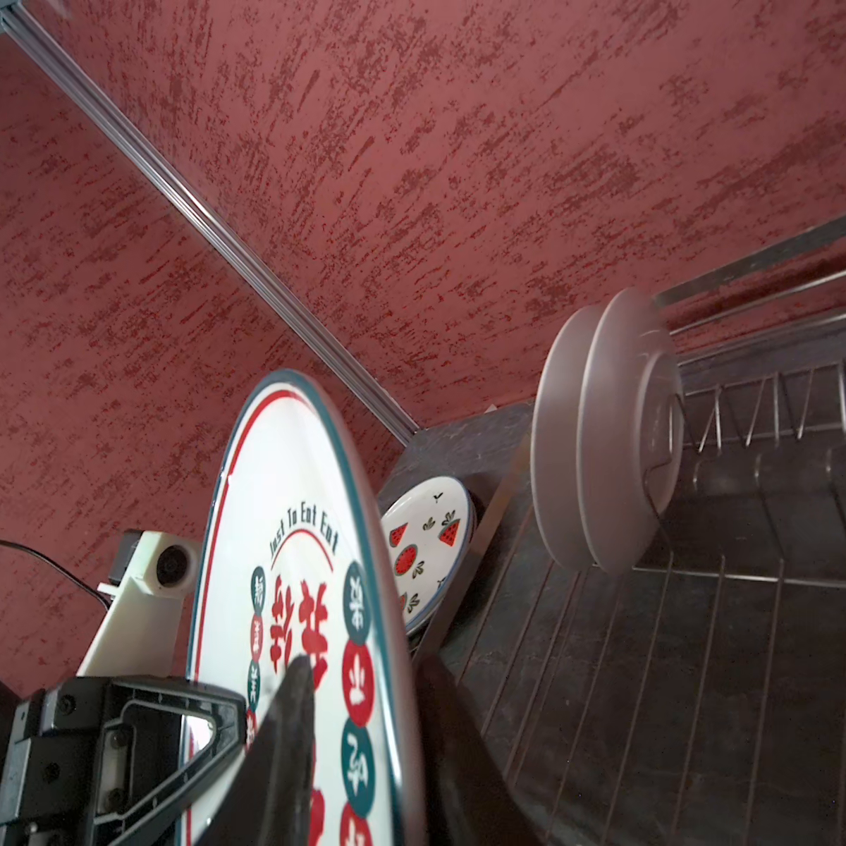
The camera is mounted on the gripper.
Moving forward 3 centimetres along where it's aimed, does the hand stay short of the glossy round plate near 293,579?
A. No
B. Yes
B
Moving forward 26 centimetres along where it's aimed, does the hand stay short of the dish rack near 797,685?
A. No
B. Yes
A
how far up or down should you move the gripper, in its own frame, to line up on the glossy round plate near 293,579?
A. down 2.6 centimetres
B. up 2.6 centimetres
A
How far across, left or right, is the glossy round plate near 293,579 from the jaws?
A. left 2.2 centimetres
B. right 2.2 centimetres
A
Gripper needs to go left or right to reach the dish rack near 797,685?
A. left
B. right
B
